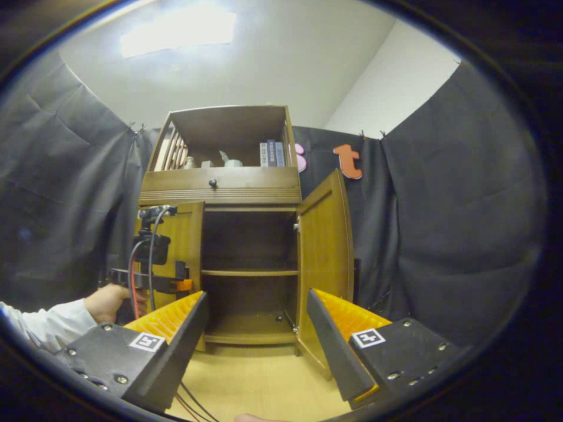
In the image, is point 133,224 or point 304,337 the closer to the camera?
point 304,337

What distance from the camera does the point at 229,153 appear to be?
1.05 metres

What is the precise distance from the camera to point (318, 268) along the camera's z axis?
40.9 cm

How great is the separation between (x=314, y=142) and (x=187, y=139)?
81.3cm

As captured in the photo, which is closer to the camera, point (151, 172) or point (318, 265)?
point (318, 265)

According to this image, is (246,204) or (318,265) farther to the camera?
(246,204)

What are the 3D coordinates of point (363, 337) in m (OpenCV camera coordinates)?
(0.046, 0.073, 0.071)

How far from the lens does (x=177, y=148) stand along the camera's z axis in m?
0.85

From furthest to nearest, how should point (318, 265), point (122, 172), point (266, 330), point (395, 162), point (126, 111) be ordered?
point (126, 111) → point (395, 162) → point (122, 172) → point (266, 330) → point (318, 265)

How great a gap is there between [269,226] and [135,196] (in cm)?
73.1

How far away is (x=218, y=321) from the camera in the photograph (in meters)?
0.59

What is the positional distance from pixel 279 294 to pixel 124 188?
99.7 centimetres

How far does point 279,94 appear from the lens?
1.96m

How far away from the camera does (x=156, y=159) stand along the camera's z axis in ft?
1.99

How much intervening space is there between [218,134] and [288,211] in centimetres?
70.0

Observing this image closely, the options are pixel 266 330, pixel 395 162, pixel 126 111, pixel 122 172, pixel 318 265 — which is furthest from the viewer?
pixel 126 111

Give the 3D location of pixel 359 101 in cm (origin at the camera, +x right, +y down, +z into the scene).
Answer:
(93.1, -138.3, 167.7)

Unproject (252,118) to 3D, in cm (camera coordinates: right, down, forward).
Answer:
(-13.3, -53.4, 84.8)

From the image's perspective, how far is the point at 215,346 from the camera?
0.47 m

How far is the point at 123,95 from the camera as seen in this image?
1.24 metres

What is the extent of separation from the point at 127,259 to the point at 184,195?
0.55m

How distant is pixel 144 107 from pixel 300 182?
2.33m

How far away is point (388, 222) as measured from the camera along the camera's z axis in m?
1.02
